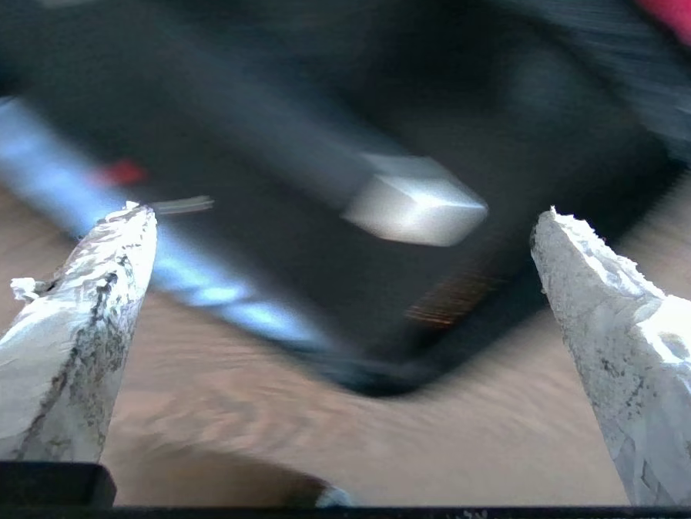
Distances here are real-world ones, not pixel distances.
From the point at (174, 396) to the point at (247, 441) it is 9.7 centimetres.
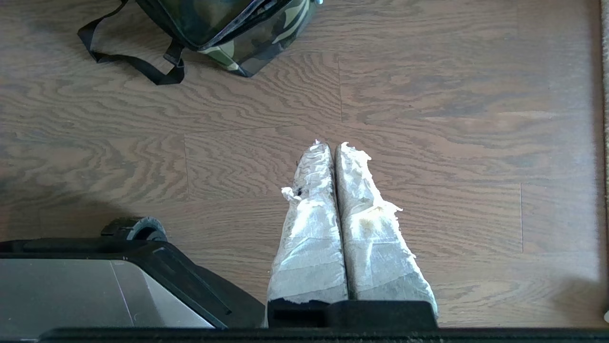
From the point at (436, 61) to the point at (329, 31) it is 20.0 centimetres.
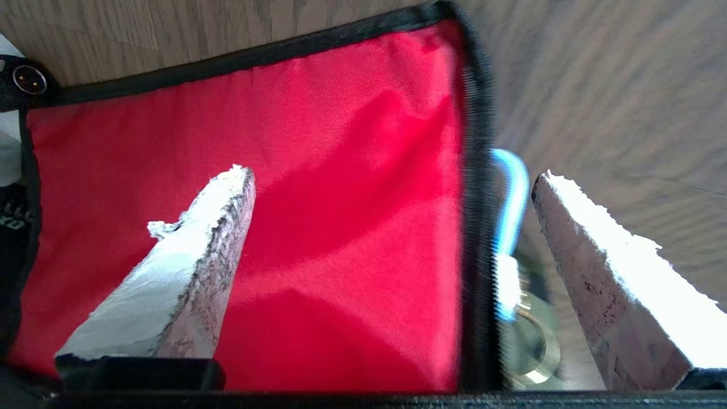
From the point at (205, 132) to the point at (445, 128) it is 16.0 centimetres.
